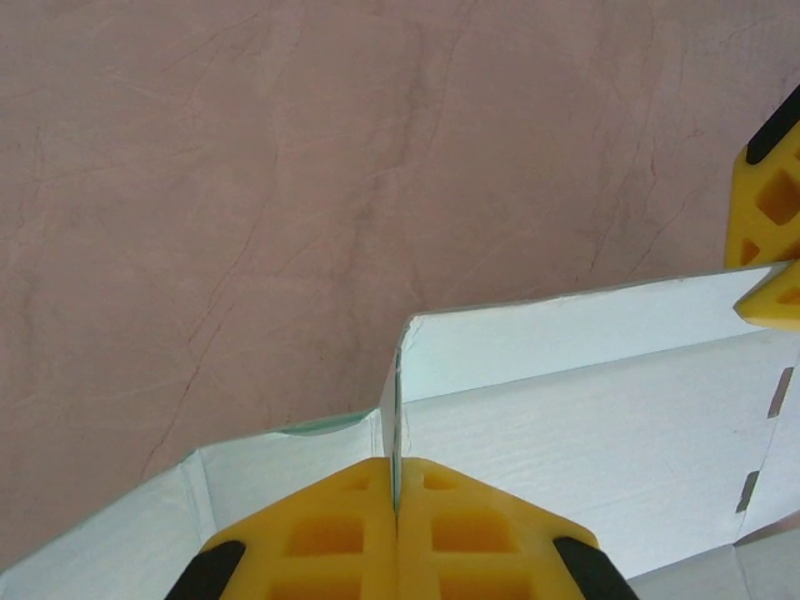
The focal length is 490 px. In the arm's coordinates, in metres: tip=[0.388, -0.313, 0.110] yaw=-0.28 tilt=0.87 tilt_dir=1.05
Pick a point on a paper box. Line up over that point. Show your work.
Paper box: pixel (631, 409)
Spot straight below the gripper: (329, 492)
Gap right in the picture ~ 0.084 m
Gap up in the picture ~ 0.023 m
Picture right, in the arm's axes = (cos(yaw), sin(yaw)) = (cos(-0.28), sin(-0.28)) = (0.961, -0.276)
Picture up, in the arm's axes = (-sin(yaw), cos(yaw)) = (0.276, 0.961)
Move = gap right * picture right + gap up * picture up = 0.084 * (0.961, -0.276) + 0.023 * (0.276, 0.961) = (0.087, -0.001) m
Goal = tip + move = (0.388, -0.313) + (0.087, -0.001) = (0.475, -0.314) m
Distance to move = sqrt(0.087**2 + (-0.001)**2) = 0.087 m
Lined up before moving (within 0.02 m)? 0.087 >= 0.02, so no
